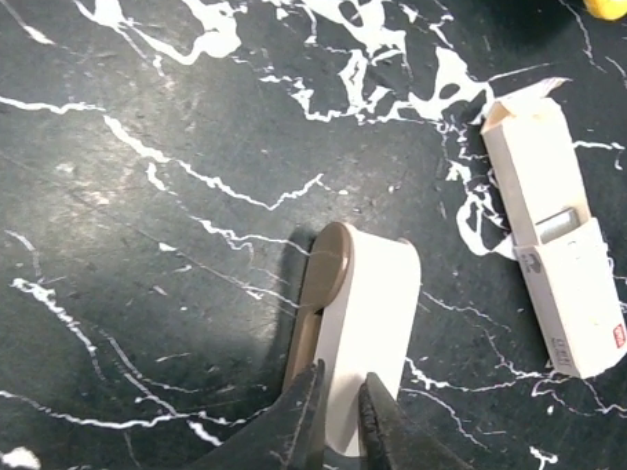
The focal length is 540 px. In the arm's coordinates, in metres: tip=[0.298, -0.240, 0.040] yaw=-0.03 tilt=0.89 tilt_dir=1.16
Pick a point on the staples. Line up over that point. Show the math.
Staples: pixel (558, 255)
Where the gripper would land: (339, 384)
Error right in the picture ≈ 0.090 m
Error up in the picture ≈ 0.039 m
Picture right, in the arm's axes = (cos(yaw), sin(yaw)) = (cos(-0.03), sin(-0.03)) = (1.000, -0.030)
Picture up, in the arm's axes = (-sin(yaw), cos(yaw)) = (0.030, 1.000)
Move = error right × picture right + error up × picture up = 0.090 × (1.000, -0.030) + 0.039 × (0.030, 1.000) = (0.091, 0.036) m
Target = tip + move = (0.298, -0.240) + (0.091, 0.036) = (0.389, -0.204) m
Distance to move = √(0.091² + 0.036²) = 0.098 m
Lined up before the move (within 0.02 m)? 0.098 ≥ 0.02, so no
